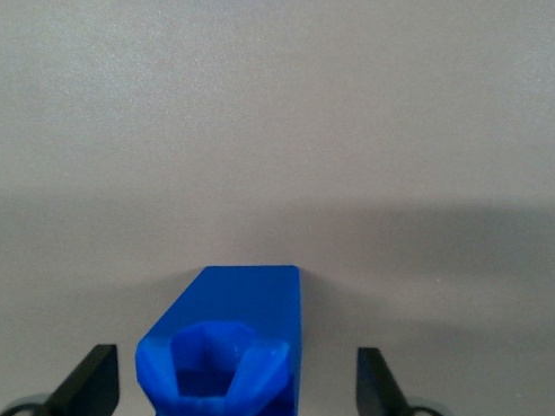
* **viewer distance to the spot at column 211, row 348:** 13.5 cm
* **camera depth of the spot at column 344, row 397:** 20.8 cm
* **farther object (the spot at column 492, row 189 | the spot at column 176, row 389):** The spot at column 492, row 189
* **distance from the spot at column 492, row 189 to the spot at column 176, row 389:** 15.2 cm
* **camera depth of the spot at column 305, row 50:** 18.7 cm
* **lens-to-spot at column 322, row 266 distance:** 20.0 cm
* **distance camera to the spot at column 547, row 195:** 18.8 cm
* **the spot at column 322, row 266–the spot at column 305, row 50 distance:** 9.6 cm
